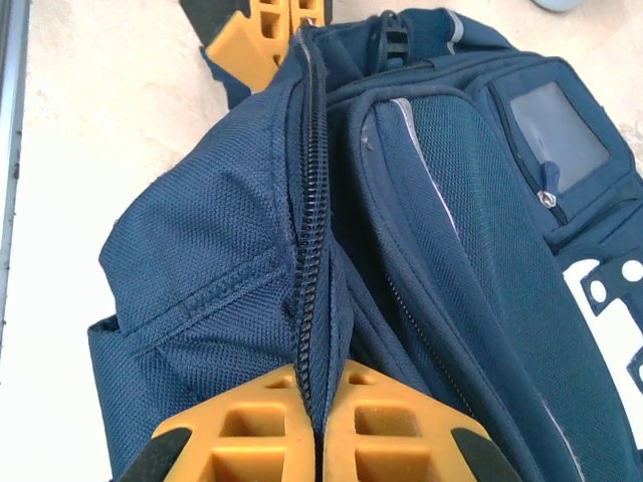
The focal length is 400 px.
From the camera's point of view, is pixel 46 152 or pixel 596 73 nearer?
pixel 46 152

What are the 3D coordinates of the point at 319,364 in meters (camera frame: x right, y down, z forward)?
(0.000, 0.023, 0.072)

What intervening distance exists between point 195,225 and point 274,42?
0.373ft

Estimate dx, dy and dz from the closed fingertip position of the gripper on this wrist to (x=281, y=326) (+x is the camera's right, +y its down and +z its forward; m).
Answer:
(-0.010, -0.013, 0.001)

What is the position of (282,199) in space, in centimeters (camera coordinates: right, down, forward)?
(-0.8, -0.9, 8.9)

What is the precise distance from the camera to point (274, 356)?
96mm

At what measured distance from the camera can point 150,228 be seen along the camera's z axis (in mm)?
101

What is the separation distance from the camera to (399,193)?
155 millimetres

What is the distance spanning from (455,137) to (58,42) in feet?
1.031

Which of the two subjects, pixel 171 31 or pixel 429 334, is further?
pixel 171 31

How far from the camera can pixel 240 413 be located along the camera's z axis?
7.1cm

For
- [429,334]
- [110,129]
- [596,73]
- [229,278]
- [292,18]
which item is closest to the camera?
[229,278]

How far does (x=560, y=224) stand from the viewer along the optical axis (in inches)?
10.52

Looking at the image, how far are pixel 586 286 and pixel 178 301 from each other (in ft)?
0.849

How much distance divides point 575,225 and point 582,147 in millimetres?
67

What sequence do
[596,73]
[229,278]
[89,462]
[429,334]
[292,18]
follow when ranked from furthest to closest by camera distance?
[596,73] → [89,462] → [292,18] → [429,334] → [229,278]

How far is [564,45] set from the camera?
0.433 metres

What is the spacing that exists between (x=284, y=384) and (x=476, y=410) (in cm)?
8.4

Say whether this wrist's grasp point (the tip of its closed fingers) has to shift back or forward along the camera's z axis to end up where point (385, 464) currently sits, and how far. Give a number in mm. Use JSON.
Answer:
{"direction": "back", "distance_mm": 34}

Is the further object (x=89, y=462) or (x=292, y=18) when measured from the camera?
(x=89, y=462)

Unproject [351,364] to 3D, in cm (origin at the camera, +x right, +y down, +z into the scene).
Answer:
(0.7, 2.8, 8.8)

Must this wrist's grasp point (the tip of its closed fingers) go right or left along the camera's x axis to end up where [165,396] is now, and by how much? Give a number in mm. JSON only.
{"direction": "left", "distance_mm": 39}

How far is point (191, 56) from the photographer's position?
0.329 m

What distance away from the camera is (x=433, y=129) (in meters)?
0.174

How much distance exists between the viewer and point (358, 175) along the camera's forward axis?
0.474ft

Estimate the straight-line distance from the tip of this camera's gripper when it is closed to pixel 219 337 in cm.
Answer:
2.7
